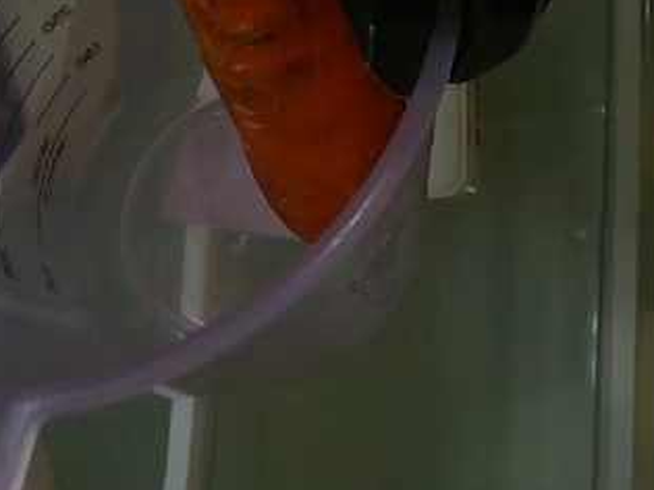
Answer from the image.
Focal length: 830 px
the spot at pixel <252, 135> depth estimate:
4.4 in
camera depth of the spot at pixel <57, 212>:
7.0 in
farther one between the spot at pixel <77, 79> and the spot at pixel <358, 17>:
the spot at pixel <77, 79>
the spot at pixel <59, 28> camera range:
6.5 in
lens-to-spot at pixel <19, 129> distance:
6.7 in
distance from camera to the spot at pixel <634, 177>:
18.1 in
